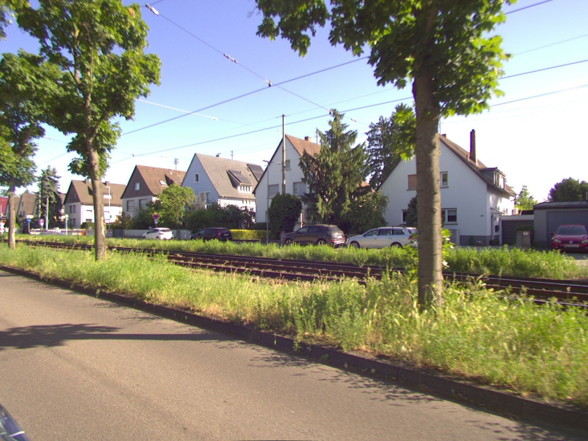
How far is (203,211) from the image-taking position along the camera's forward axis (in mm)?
41112

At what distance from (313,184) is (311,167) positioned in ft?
4.72

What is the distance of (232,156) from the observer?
178 feet

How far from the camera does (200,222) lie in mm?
39234

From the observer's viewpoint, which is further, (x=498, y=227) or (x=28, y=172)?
(x=498, y=227)

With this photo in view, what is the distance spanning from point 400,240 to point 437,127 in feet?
55.4

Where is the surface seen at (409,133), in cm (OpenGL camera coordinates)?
(155, 114, -501)

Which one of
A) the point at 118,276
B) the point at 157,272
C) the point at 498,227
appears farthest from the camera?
the point at 498,227

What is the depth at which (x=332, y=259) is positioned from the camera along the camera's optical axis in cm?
1521

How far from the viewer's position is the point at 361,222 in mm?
26737

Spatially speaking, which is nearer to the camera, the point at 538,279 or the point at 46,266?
the point at 538,279

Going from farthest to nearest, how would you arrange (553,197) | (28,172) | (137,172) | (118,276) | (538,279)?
1. (137,172)
2. (553,197)
3. (28,172)
4. (538,279)
5. (118,276)

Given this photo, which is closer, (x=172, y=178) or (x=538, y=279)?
(x=538, y=279)

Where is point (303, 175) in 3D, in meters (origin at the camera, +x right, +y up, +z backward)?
(0.98, 4.54, -37.68)

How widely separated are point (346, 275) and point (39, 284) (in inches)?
343

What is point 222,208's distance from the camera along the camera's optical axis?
46.7m

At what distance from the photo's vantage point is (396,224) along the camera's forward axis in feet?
103

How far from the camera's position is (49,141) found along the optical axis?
17.7m

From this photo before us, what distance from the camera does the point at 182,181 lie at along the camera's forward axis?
6278cm

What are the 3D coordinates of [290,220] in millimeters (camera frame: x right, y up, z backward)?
(-356, -20, -31336)

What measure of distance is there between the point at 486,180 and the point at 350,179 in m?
9.66

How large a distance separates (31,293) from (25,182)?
1218cm

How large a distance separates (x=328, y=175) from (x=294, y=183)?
9.34m
